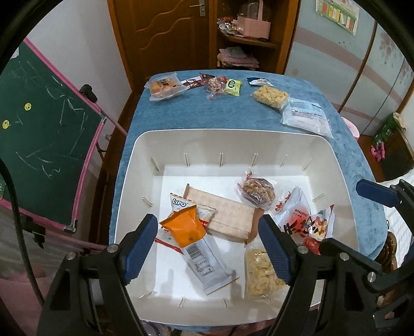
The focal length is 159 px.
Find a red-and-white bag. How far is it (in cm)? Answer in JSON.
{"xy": [300, 219], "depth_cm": 18.9}
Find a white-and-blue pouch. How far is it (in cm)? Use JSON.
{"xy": [305, 117], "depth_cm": 32.3}
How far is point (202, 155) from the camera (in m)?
0.266
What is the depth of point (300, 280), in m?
0.049
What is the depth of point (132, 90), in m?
1.454
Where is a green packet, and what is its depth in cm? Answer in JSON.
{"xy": [233, 86], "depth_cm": 39.9}
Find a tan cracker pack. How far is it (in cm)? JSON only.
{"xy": [225, 215], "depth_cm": 23.1}
